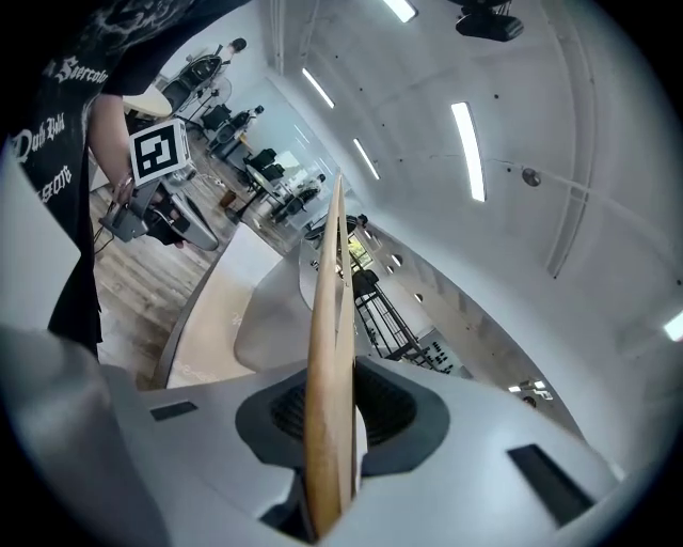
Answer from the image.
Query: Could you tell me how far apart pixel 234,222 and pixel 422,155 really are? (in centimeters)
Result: 470.6 centimeters
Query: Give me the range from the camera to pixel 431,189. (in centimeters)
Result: 403.8 centimeters
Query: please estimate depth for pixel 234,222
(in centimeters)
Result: 238.9 centimeters
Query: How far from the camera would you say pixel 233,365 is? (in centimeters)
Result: 28.1 centimeters
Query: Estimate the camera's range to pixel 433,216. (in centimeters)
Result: 409.3 centimeters
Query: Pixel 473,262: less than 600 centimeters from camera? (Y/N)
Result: Y
